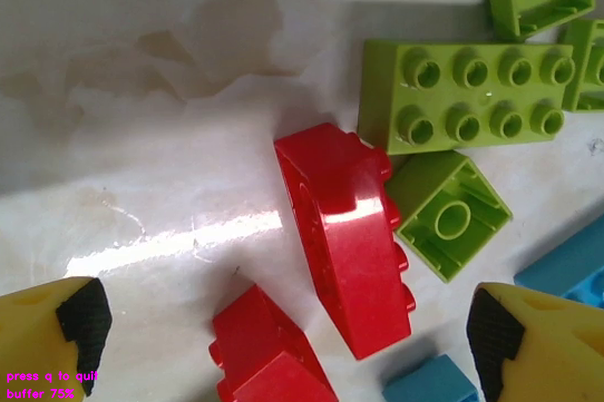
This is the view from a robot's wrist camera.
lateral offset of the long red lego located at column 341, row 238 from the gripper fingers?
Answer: 1.4 centimeters to the right
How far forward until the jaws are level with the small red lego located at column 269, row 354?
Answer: 1.4 centimeters
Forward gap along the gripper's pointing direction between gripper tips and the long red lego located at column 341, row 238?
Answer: 2.3 centimeters
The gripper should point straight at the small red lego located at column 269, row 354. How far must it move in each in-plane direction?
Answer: 0.5 centimeters to the left and 3.5 centimeters down
